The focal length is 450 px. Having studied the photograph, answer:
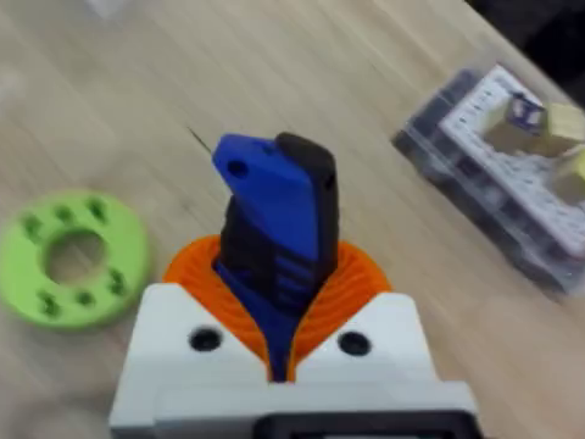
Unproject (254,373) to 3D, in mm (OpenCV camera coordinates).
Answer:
(-9, 37, 107)

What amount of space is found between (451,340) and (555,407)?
98mm

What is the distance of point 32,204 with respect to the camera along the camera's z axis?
0.29m

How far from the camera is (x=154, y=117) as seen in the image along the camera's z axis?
0.33 metres

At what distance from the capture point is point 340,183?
1.171 ft

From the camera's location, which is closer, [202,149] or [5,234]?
[5,234]

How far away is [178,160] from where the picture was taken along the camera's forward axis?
32.5cm

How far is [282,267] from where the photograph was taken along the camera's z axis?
0.496 ft

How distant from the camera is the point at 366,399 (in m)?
0.10

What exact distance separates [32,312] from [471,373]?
0.30 meters

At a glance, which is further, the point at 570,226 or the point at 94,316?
the point at 570,226

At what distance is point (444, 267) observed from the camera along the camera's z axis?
361 millimetres

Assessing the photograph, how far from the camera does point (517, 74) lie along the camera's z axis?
1.296 feet

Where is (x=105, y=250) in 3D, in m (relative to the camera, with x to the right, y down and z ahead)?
(-0.123, 0.021, 0.287)

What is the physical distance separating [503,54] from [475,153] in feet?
0.35

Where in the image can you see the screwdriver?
[278, 209]

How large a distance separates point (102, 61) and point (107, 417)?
0.832 feet
